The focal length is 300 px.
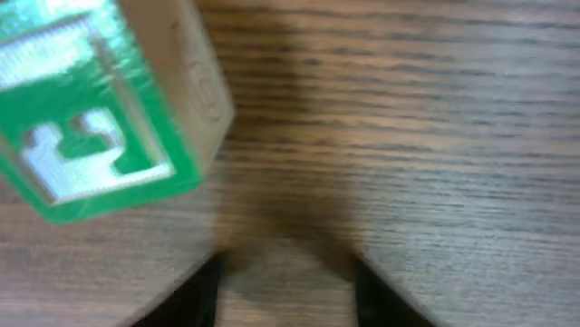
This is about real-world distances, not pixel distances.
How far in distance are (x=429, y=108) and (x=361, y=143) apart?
1.8cm

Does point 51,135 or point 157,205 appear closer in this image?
point 51,135

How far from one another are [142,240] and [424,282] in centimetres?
9.2

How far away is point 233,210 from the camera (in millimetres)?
84

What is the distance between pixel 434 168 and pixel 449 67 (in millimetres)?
26

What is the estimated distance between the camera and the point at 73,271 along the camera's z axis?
97 millimetres

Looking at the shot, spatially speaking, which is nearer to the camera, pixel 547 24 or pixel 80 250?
pixel 547 24

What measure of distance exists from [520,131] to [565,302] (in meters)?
0.07

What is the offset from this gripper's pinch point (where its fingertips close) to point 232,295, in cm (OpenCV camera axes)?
(-1.9, 1.1, 0.7)

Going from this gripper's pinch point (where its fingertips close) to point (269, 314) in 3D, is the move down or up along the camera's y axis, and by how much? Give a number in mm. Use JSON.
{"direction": "down", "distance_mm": 20}

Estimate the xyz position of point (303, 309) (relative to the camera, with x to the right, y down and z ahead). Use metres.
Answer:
(0.006, 0.052, 0.104)

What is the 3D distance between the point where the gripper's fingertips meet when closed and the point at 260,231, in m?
0.02

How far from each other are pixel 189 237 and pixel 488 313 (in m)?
0.11

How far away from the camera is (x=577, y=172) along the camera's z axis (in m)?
0.08

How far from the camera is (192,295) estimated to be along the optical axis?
7.0cm

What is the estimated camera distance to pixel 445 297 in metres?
0.10

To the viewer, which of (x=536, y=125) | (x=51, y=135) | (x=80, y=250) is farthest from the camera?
(x=80, y=250)

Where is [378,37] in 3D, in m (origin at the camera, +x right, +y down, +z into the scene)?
(0.019, -0.026, 0.062)

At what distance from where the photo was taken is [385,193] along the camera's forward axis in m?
0.08

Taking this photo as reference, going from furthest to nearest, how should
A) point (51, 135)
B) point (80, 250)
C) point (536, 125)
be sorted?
point (80, 250), point (536, 125), point (51, 135)

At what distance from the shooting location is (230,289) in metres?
0.10

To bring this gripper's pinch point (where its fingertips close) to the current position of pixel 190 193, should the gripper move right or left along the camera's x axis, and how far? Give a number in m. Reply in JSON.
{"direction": "left", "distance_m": 0.026}

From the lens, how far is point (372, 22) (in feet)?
0.20

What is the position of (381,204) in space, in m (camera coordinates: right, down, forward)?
(0.027, 0.012, 0.082)

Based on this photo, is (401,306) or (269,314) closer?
(401,306)

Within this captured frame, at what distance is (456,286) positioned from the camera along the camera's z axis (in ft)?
0.32
